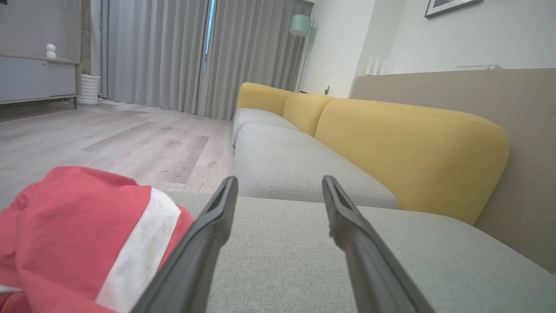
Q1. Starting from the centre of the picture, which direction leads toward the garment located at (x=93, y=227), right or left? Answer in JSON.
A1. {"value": "left"}

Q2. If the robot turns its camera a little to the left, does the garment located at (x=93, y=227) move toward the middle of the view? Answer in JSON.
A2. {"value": "yes"}

